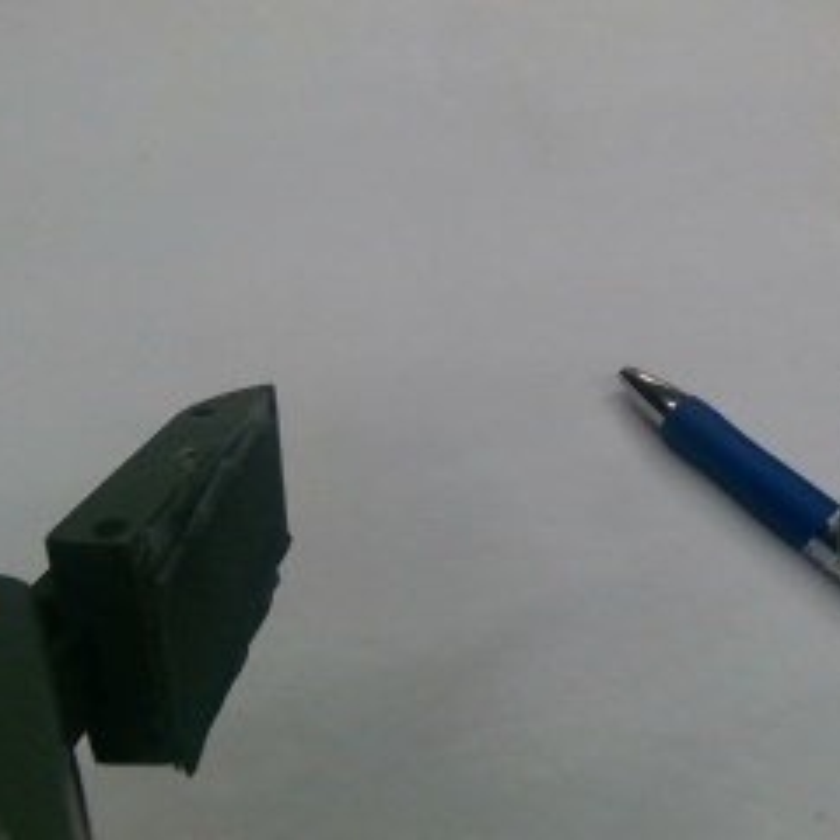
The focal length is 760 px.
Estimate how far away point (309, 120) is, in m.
0.248
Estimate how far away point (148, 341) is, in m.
0.182
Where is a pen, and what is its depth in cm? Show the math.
Position in the image: (799, 512)
Edge pixels: (749, 509), (784, 465)
Size in pixels = √((784 − 749)² + (509 − 465)²) = 56 px
Real size ≈ 1.2 cm
Depth = focal length × real size ÷ size in pixels = 760 × 1.2 ÷ 56 = 16.3 cm
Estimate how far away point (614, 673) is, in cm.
13.8
